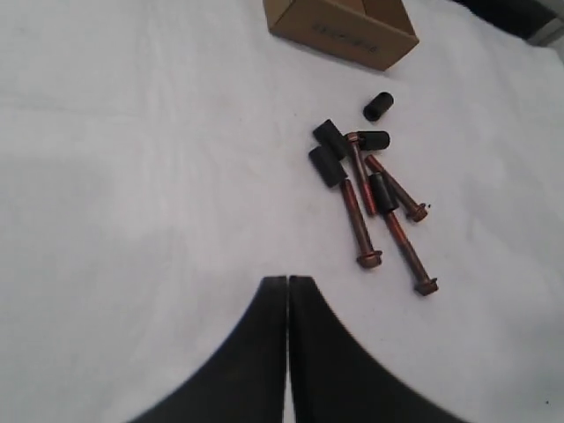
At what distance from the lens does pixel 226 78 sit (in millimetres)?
337

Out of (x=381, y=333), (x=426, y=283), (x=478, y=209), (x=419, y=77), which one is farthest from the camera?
(x=419, y=77)

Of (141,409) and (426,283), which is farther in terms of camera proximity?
(426,283)

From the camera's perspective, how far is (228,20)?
1.201ft

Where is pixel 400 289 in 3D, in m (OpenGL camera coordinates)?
(0.093, -0.076, -0.345)

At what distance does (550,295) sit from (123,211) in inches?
17.02

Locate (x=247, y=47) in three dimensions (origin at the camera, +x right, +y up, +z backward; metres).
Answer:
(-0.030, 0.122, -0.365)

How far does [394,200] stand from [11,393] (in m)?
0.283

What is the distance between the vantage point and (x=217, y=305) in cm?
25.8

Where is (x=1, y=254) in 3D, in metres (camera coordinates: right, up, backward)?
(-0.135, -0.030, -0.211)

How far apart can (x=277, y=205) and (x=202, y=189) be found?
0.057 meters

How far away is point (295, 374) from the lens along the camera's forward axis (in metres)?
0.100

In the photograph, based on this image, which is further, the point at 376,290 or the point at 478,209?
the point at 478,209

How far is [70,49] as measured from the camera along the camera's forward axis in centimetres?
27.6

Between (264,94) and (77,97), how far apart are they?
0.142 m

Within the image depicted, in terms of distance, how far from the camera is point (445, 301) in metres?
0.367

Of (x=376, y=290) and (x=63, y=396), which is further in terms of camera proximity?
(x=376, y=290)

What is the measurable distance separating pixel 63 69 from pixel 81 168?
68 millimetres

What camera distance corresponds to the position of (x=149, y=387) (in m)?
0.222

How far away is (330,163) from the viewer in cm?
33.9

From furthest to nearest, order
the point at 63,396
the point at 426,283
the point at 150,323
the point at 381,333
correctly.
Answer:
the point at 426,283 > the point at 381,333 > the point at 150,323 > the point at 63,396

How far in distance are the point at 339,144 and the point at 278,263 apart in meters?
0.116

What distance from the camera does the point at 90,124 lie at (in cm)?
26.2
